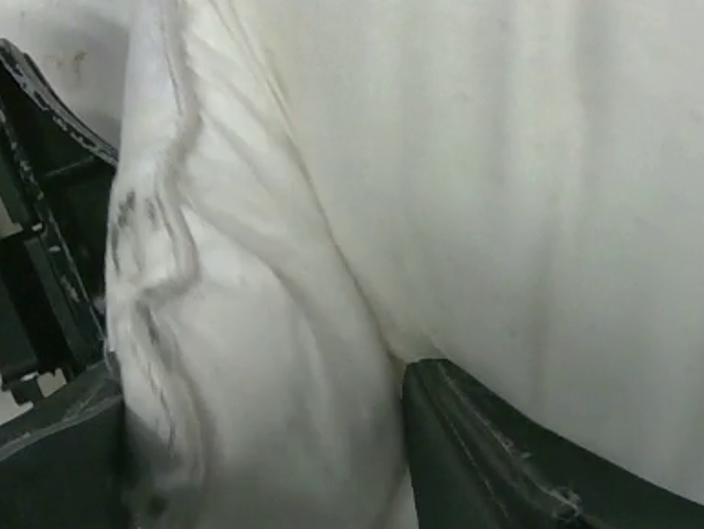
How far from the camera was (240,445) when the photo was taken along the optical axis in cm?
12.1

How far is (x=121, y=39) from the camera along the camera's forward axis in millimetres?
298

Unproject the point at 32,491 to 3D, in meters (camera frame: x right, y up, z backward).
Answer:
(-0.035, -0.025, -0.085)

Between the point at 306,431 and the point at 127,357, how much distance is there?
0.03 meters

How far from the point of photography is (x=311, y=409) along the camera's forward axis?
0.410 feet

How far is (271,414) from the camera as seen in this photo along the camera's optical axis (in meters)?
0.12

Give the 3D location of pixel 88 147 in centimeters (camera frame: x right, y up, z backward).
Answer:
(-7.3, 3.3, -21.7)

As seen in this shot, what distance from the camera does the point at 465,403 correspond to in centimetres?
11.5

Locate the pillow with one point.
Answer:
[661, 110]

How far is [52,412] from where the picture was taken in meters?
0.11

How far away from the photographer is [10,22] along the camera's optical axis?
0.30m

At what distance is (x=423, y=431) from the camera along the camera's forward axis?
0.13 metres

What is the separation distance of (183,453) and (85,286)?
0.351 feet
